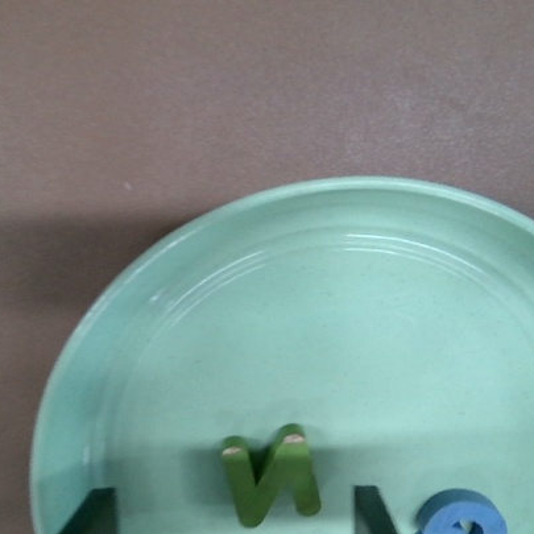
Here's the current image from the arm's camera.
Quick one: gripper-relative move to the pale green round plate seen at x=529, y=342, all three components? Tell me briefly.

Roughly 0.097 m to the right, 0.051 m up and 0.008 m forward.

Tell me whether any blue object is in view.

Yes, there is a blue object in view.

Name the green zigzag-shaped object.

a toy letter

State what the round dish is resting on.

a brown surface

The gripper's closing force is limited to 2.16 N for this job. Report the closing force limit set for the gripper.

The closing force limit is 2.16 N.

